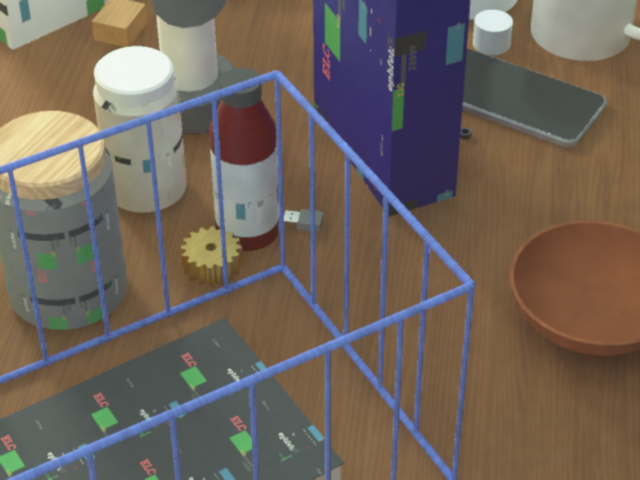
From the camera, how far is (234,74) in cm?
109.1

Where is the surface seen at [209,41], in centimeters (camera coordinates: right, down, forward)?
(-8.9, -16.1, 123.3)

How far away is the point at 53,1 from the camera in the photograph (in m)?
1.358

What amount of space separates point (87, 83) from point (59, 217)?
0.319m

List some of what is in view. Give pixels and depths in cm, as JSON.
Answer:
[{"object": "phone", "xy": [529, 100], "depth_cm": 128.8}, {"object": "cylinder", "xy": [492, 32], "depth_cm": 133.2}]

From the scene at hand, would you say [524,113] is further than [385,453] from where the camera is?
Yes

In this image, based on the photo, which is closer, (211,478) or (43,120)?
(211,478)

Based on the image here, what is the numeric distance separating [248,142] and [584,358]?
0.937 ft

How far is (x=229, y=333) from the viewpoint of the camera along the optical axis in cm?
106.3

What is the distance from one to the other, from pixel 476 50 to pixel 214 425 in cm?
50.1

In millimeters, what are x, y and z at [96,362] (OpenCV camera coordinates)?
(-159, 87, 1085)

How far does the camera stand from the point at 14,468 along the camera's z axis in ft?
3.208

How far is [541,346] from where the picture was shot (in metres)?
1.094

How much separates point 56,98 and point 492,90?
1.224ft

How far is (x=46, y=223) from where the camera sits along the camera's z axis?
1.029 metres

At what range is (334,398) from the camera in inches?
41.70

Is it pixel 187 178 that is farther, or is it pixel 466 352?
pixel 187 178

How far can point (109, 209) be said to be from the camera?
1.059 meters
